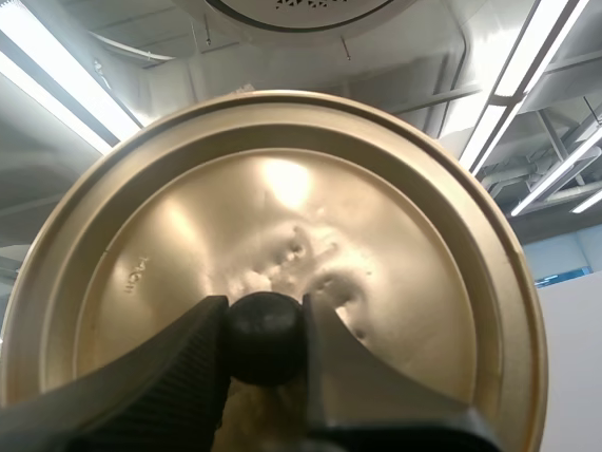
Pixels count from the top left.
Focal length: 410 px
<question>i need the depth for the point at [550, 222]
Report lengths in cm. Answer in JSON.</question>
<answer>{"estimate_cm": 577.0}</answer>
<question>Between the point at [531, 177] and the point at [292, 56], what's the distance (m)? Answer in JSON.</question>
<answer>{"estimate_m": 4.129}</answer>
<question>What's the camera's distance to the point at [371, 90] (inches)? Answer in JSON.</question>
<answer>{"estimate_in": 85.1}</answer>
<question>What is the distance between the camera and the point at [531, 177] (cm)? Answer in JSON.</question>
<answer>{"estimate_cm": 497.2}</answer>
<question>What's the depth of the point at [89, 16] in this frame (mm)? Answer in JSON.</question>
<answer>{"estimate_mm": 2597}</answer>
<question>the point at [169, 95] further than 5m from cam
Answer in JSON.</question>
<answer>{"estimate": false}</answer>
